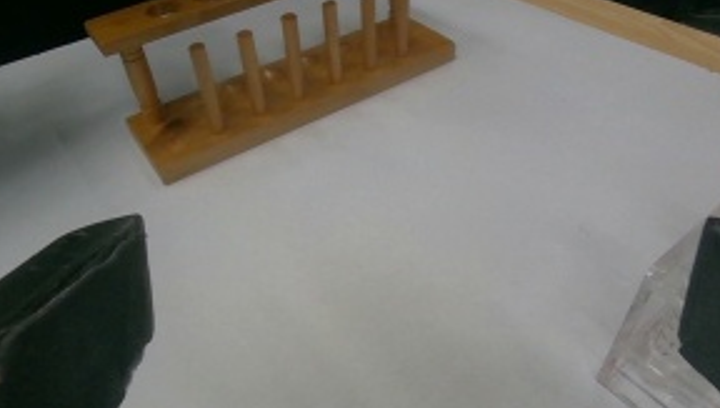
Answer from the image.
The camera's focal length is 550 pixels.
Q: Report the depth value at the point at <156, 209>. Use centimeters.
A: about 32.3 cm
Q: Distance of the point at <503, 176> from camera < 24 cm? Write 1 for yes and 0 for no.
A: 0
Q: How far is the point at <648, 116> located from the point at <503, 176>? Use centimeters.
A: about 11.9 cm
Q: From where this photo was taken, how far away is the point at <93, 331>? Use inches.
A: about 2.8 in
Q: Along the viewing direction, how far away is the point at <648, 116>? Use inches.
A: about 14.2 in
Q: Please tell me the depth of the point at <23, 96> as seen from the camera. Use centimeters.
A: about 42.6 cm
